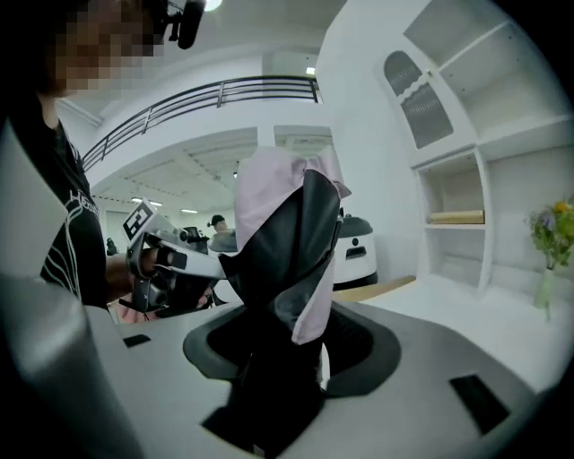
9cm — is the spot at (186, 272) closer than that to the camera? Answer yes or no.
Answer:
No.
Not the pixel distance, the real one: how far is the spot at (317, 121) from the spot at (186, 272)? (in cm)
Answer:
230cm.
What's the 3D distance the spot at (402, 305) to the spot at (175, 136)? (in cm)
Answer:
296cm.
